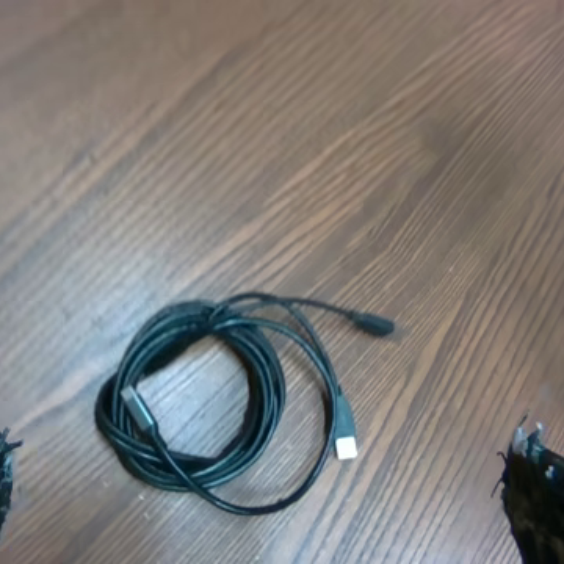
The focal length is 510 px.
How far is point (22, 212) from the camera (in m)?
0.345
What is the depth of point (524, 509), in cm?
8.9
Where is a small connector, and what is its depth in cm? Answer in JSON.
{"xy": [345, 431], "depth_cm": 34.3}
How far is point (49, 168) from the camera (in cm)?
35.9
